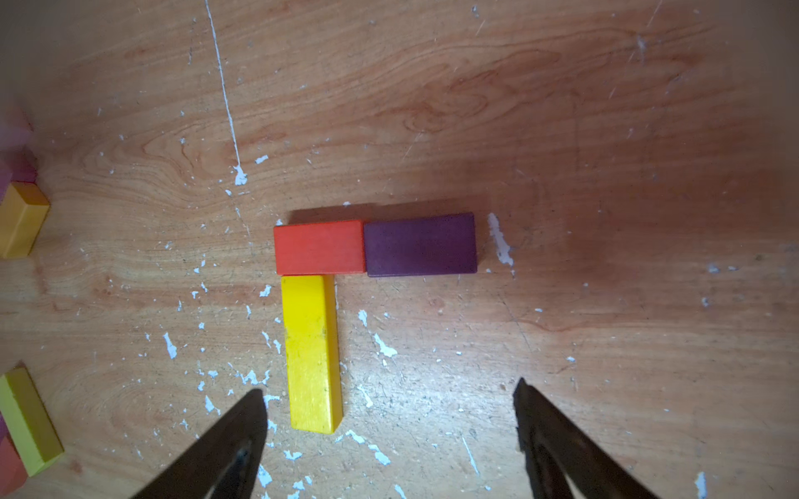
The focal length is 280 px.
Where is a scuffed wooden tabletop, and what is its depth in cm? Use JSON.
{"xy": [606, 129], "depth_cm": 13.5}
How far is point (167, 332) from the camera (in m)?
0.22
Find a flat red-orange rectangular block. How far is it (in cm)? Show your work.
Pixel: (318, 246)
Edge pixels: (318, 223), (320, 274)
Size in pixels = sqrt((320 - 318)^2 + (274 - 223)^2) = 51 px
True size: about 2.8 cm
Distance = focal length * true size / size in pixels = 280 * 2.8 / 51 = 15.4 cm
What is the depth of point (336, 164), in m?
0.18
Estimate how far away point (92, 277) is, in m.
0.24
